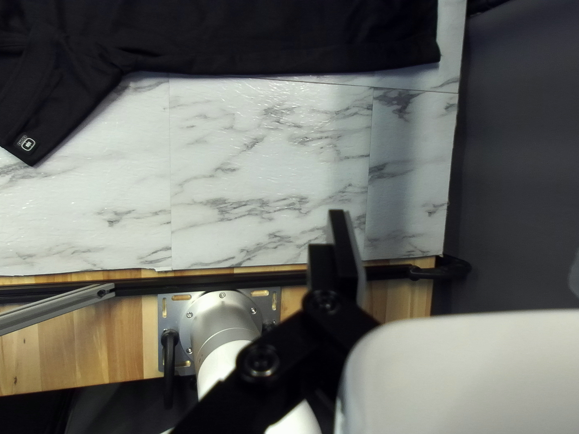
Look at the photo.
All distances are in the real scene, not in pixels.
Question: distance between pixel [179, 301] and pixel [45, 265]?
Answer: Roughly 18.5 centimetres.

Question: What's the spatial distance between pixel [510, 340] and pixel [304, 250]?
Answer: Roughly 59.4 centimetres.

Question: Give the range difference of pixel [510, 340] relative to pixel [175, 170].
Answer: Roughly -51.7 centimetres.

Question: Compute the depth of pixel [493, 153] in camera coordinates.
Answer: Roughly 67.8 centimetres.

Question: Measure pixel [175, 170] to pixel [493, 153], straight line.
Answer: Roughly 49.4 centimetres.

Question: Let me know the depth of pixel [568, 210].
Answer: Roughly 56.7 centimetres.

